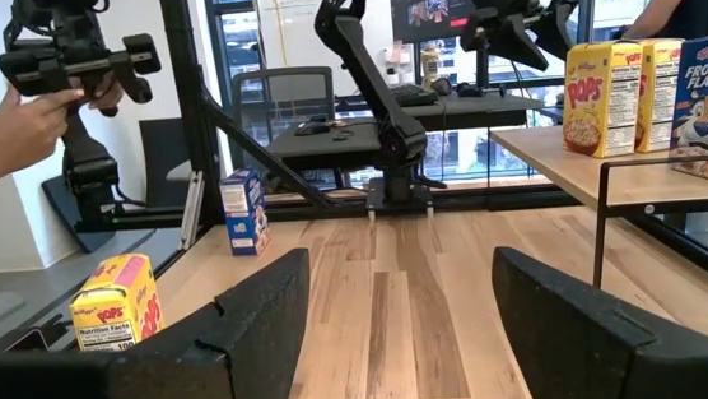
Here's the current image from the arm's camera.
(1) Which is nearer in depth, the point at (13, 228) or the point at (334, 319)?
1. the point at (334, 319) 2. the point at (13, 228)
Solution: 1. the point at (334, 319)
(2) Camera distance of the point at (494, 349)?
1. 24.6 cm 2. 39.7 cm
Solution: 2. 39.7 cm
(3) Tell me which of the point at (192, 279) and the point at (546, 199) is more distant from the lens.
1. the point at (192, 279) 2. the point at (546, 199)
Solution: 2. the point at (546, 199)
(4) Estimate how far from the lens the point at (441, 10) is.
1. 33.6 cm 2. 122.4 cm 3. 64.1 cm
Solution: 2. 122.4 cm
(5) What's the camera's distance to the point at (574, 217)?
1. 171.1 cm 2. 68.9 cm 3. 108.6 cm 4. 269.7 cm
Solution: 2. 68.9 cm
